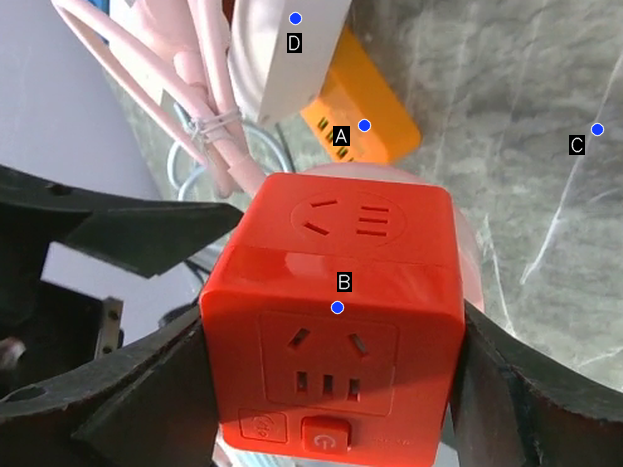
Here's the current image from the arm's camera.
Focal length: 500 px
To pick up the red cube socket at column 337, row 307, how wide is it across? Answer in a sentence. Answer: My estimate is 5.7 cm.
